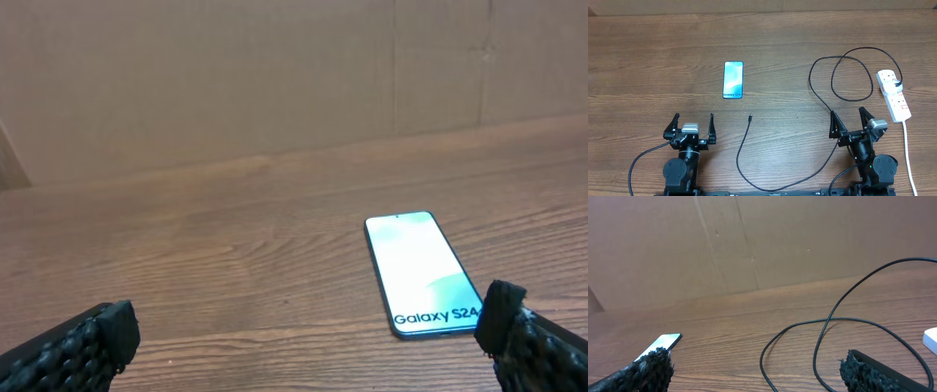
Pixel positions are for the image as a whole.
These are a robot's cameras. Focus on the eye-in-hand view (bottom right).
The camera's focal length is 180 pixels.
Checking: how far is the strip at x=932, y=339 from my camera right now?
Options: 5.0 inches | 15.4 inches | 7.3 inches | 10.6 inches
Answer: 10.6 inches
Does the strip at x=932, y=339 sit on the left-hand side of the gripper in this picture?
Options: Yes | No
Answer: No
